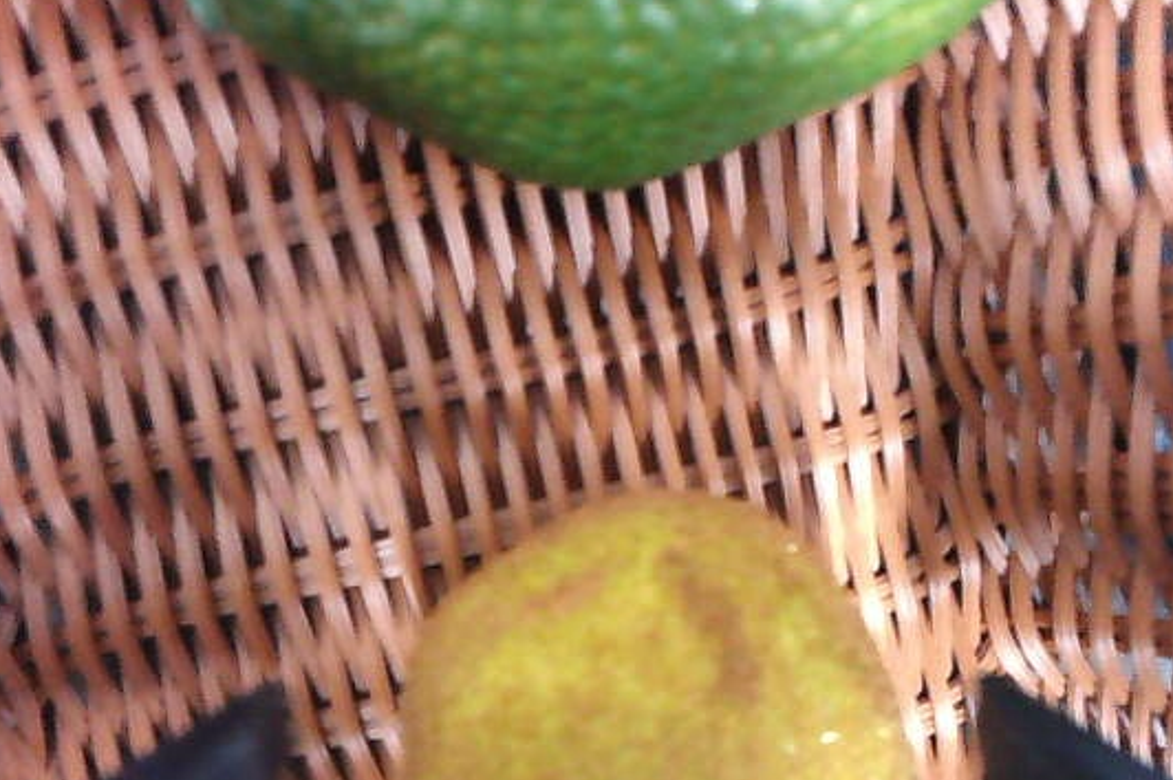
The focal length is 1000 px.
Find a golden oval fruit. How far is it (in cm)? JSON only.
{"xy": [662, 754], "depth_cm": 9.4}
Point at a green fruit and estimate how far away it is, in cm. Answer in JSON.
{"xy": [607, 34], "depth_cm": 8.5}
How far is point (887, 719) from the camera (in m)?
0.107
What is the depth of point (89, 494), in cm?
13.1
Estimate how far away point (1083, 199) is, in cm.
11.2
